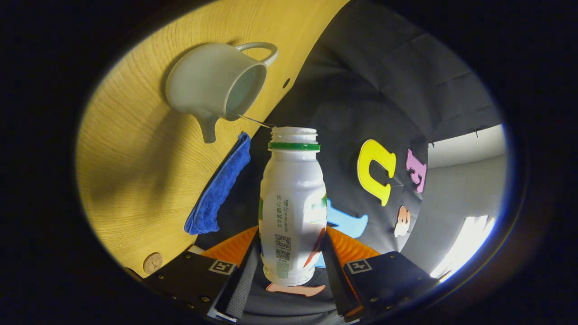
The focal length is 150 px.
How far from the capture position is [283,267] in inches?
3.87

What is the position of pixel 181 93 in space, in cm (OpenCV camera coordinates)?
(-8.0, -6.2, 7.1)

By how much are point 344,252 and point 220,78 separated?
0.158 m

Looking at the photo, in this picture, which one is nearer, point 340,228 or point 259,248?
point 259,248

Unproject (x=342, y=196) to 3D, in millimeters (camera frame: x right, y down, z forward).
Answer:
(215, 139, 534)

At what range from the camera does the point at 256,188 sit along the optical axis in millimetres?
501

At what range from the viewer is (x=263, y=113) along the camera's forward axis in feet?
1.510

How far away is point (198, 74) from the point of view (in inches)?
2.50

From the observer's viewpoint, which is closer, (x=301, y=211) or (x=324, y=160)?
(x=301, y=211)

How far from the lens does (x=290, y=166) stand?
0.292ft

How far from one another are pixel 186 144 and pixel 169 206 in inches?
5.47

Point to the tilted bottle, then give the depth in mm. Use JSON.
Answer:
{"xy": [292, 207], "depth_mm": 84}

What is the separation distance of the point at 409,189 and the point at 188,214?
1031 millimetres

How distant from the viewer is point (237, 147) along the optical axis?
37.2 centimetres

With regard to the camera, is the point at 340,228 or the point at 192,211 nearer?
the point at 192,211

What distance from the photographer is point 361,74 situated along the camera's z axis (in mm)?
423

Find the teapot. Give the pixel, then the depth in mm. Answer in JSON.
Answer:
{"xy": [216, 85], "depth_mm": 68}

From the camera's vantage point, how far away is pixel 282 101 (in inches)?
21.98

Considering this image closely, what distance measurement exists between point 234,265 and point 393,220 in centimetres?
90.2
